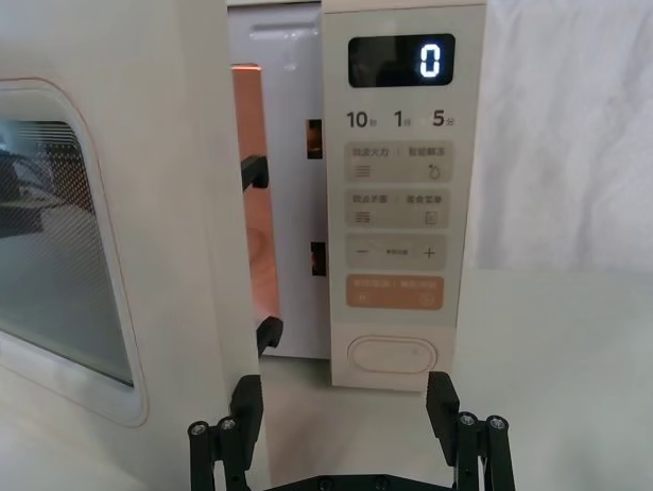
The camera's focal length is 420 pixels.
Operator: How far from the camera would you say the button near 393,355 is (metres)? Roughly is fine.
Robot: 0.27
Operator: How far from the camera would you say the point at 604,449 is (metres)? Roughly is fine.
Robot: 0.25
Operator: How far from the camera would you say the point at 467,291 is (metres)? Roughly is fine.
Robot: 0.44
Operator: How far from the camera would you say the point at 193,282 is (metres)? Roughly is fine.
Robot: 0.16
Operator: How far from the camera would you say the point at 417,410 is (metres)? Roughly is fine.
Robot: 0.28
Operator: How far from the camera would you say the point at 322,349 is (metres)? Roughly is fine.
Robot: 0.31
